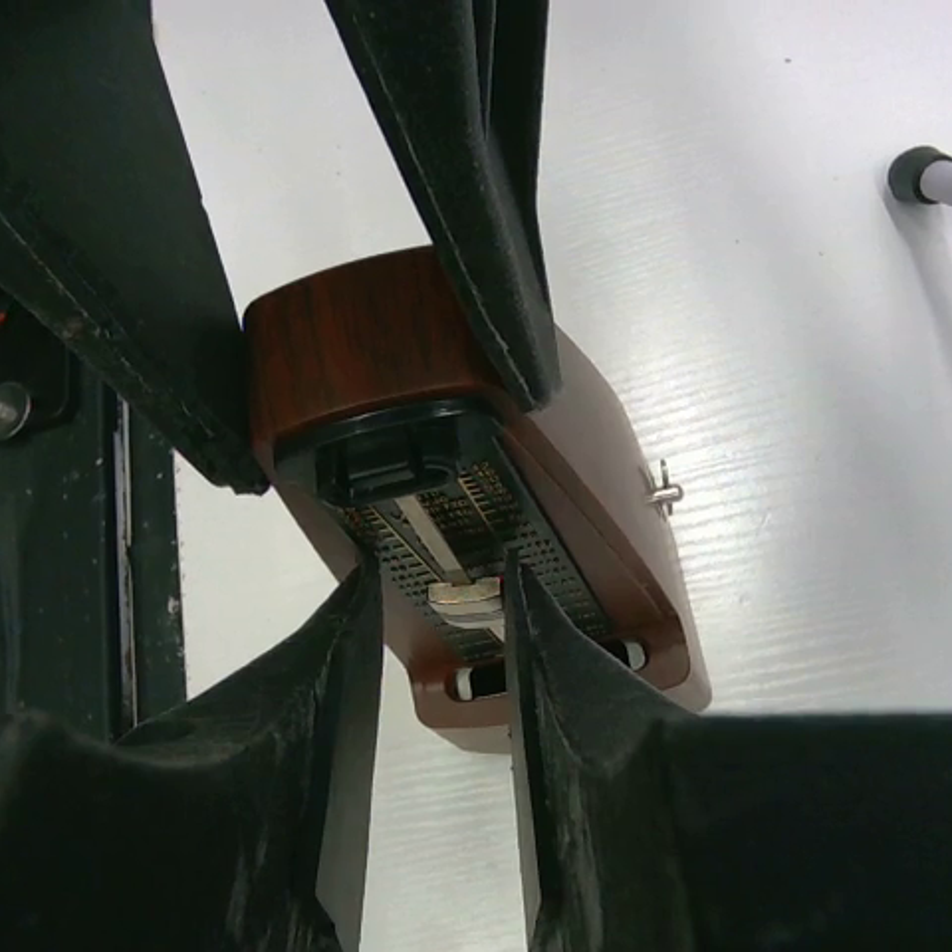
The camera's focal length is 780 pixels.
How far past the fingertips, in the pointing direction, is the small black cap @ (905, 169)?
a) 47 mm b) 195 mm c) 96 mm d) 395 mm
b) 195 mm
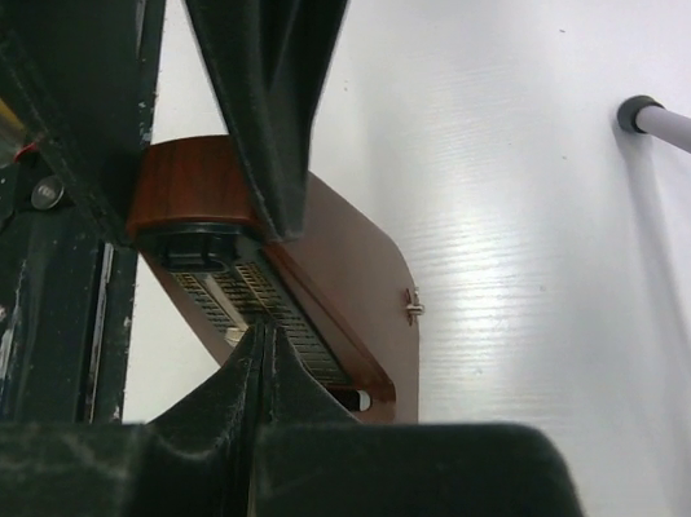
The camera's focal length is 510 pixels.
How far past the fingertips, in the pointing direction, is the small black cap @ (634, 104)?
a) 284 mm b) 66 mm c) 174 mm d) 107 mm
c) 174 mm
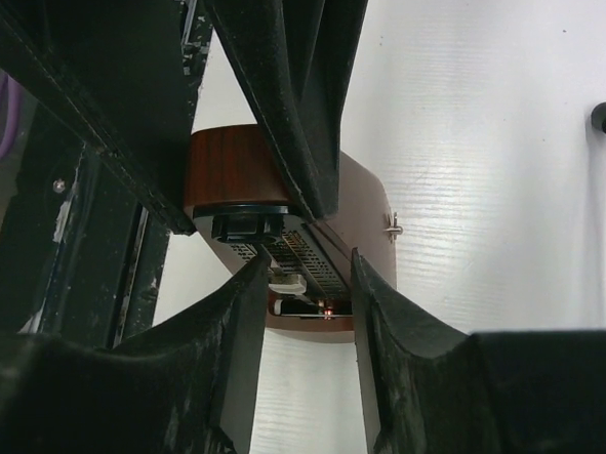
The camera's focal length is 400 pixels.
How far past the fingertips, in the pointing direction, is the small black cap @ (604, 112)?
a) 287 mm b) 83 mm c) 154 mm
c) 154 mm
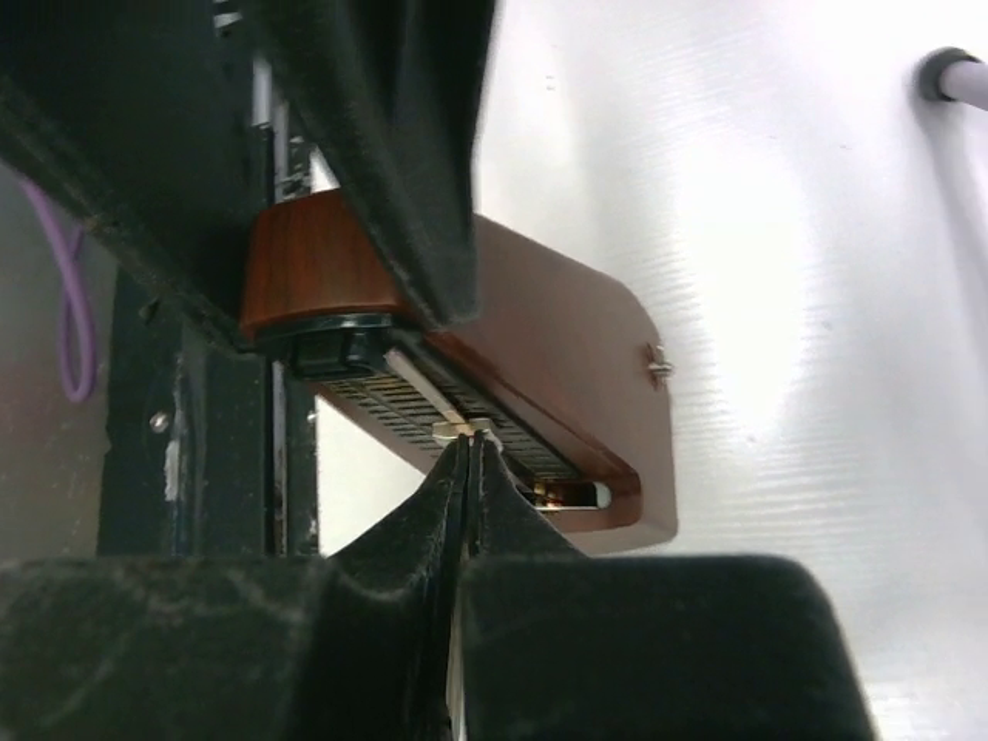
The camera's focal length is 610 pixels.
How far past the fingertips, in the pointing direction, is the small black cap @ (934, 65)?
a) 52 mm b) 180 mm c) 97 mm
b) 180 mm
